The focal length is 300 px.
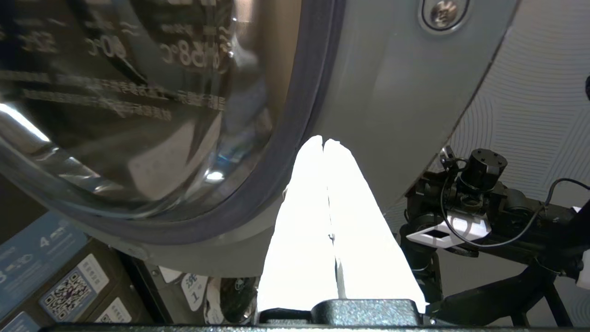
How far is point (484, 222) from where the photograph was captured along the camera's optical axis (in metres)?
0.53

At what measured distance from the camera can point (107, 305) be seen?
0.60 meters

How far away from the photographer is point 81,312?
1.777 feet

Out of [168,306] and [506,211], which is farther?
[168,306]

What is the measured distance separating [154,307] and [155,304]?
0.048 feet

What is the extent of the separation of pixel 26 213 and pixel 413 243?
658 mm

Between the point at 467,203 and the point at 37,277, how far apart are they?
0.71 metres

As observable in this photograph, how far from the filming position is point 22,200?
437 mm

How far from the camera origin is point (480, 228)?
20.78 inches

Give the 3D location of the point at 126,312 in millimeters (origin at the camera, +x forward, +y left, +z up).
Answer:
(650, 365, -310)

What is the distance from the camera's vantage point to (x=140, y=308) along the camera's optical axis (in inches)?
27.89

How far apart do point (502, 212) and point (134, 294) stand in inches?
30.24

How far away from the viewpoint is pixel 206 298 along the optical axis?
0.90 metres

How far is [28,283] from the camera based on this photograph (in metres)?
0.45

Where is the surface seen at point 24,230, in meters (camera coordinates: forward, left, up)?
(0.443, 0.398, -0.090)
